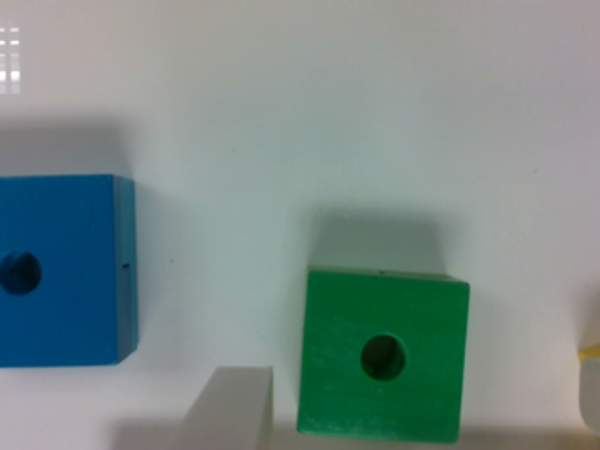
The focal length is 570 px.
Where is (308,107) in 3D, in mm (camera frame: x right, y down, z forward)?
(3, -46, 229)

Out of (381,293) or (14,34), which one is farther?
(14,34)

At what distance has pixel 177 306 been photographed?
9.12 inches

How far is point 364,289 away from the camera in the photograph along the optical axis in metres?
0.202

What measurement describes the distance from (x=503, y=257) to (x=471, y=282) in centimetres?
1.6

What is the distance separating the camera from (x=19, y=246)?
0.202 meters

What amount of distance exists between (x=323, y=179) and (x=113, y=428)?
0.430 ft

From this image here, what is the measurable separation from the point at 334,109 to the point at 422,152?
39 millimetres

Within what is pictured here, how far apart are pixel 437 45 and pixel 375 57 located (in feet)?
0.081

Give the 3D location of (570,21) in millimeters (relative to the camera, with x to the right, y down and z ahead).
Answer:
(106, -80, 228)

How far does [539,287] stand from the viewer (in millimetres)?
233

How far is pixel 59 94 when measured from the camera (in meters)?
0.228

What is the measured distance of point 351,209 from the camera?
0.758 feet

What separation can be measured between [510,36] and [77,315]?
19.4cm

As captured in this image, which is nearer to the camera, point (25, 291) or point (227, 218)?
point (25, 291)

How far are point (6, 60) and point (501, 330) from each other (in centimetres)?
22.3

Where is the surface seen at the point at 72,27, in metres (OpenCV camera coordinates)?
(-0.090, -0.077, 0.227)

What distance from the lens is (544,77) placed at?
22.9 cm

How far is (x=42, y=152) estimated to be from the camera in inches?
9.01

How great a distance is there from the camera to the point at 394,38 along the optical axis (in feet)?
0.749

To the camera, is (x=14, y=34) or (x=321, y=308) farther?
(x=14, y=34)
